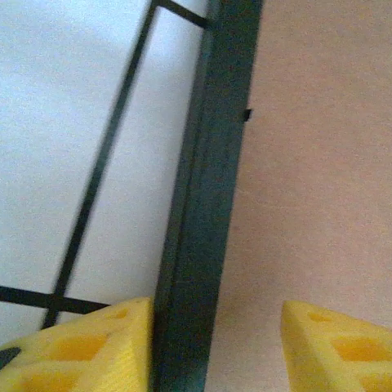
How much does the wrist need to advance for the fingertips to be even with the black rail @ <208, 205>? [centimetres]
Looks like 1.3 cm.
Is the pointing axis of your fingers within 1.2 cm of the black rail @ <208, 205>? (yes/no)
no
